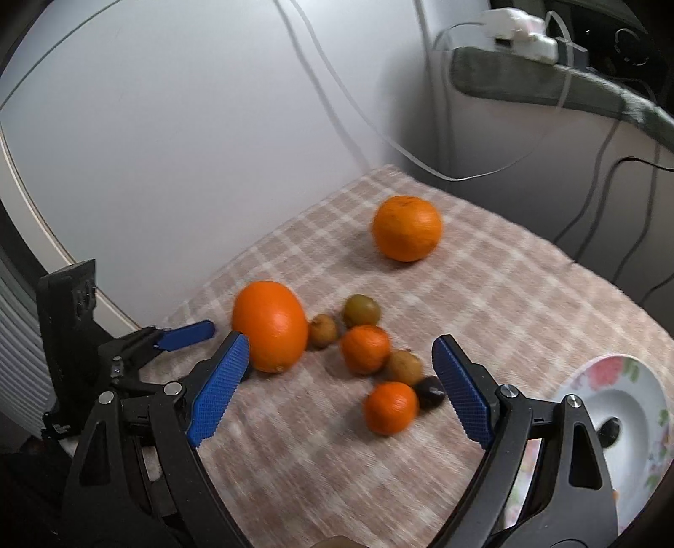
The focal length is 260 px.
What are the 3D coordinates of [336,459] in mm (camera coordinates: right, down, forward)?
(-2, 136, 147)

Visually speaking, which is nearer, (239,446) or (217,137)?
(239,446)

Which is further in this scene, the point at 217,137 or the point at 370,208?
the point at 370,208

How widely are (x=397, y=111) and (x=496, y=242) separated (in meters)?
0.271

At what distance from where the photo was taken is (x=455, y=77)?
0.310 meters

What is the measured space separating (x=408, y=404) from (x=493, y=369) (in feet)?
0.259

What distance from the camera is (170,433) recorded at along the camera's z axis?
4.7 centimetres

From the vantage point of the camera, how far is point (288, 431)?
0.167m

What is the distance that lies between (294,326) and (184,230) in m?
0.205

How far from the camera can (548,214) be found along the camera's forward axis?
0.313 metres

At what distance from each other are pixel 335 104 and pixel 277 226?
19.2 centimetres

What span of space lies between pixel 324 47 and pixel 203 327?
359mm

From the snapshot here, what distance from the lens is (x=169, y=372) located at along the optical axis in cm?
22.3

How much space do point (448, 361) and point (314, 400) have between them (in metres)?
0.127

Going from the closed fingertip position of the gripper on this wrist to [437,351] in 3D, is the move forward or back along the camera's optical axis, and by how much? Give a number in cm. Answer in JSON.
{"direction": "back", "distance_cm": 2.2}

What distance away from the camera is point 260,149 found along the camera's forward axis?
287 millimetres

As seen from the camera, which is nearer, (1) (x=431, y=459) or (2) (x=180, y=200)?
(1) (x=431, y=459)

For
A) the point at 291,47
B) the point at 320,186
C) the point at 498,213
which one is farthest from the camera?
the point at 498,213

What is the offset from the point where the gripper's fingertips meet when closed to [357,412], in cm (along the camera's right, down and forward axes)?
(1.3, 7.1, 4.0)

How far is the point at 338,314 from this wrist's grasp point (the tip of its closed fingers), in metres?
0.106

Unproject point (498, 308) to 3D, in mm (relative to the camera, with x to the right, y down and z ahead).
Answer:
(142, 37, 197)

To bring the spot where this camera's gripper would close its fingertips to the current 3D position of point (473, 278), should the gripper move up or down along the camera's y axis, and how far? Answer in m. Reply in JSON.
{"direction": "up", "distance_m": 0.025}

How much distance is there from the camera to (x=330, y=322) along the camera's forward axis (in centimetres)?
21.3

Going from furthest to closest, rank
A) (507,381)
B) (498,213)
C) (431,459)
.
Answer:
(498,213), (507,381), (431,459)

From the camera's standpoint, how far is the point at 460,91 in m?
0.325

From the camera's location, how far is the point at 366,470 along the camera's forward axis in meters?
0.136

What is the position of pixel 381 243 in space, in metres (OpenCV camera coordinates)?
(0.041, -0.023, 0.251)
